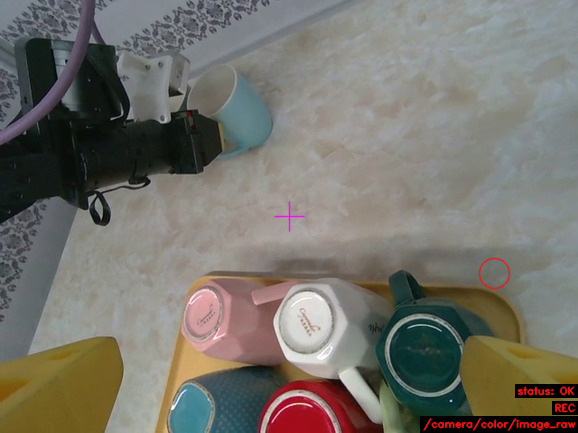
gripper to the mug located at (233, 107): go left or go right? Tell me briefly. For the mug located at (233, 107), it's left.
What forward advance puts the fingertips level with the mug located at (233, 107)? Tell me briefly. Estimated 41.3 cm.
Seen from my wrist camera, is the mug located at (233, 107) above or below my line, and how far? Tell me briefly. That's 0.5 cm up, gripper frame.
